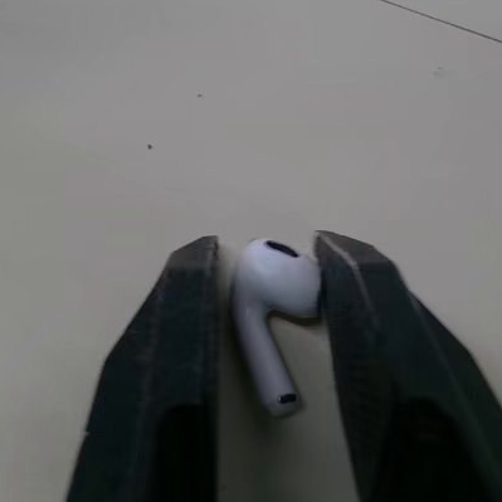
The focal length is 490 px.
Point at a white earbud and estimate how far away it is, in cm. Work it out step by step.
Position in the image: (274, 297)
Endpoints: (264, 407), (282, 243)
Size in the image = sqrt((282 - 264)**2 + (407 - 243)**2) = 165 px
Real size ~ 3.1 cm
Distance = focal length * real size / size in the image = 490 * 3.1 / 165 = 9.2 cm
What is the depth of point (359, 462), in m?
0.070
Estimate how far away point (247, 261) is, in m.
0.094
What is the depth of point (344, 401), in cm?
7.5
